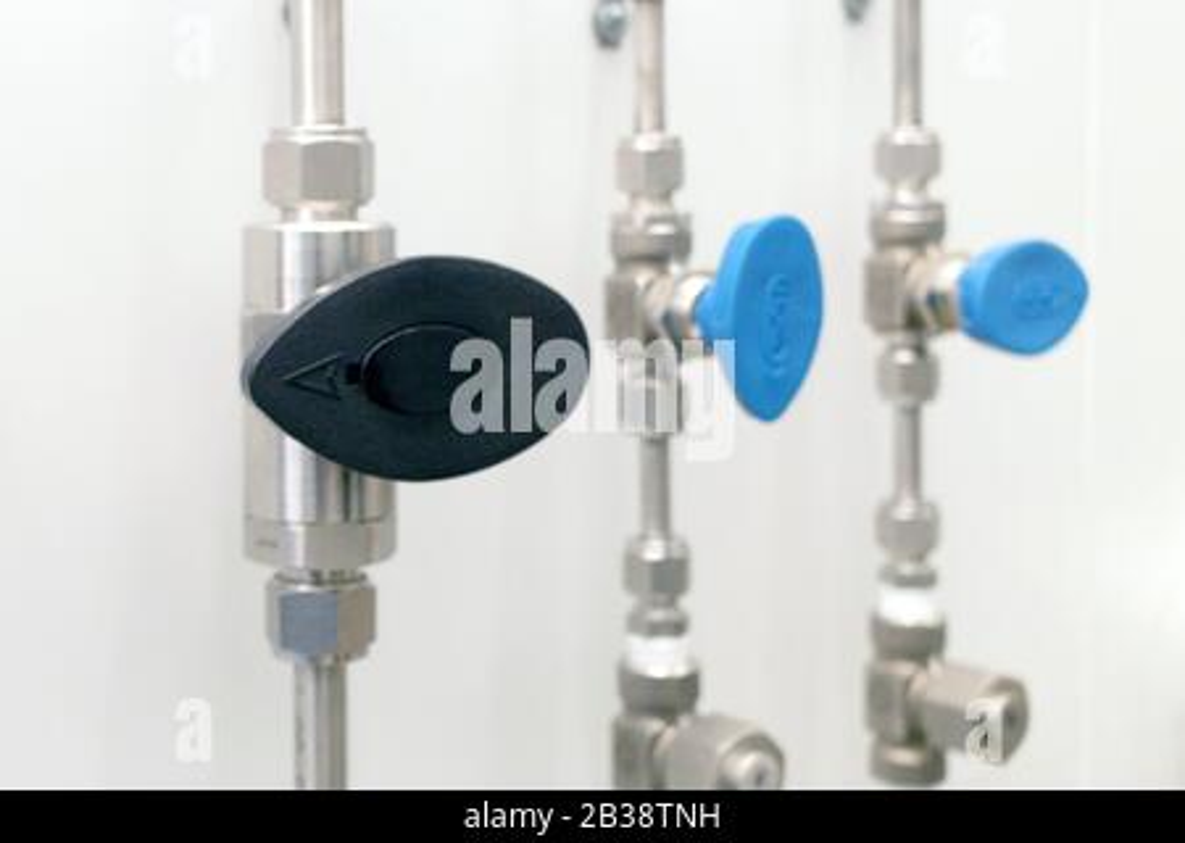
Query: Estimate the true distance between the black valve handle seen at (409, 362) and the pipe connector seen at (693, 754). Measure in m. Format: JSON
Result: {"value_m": 0.131}
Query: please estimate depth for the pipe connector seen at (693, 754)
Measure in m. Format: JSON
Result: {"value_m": 0.591}
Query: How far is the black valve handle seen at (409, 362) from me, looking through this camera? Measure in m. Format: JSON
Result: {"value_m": 0.506}
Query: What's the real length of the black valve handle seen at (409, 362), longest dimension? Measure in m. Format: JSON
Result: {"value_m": 0.063}
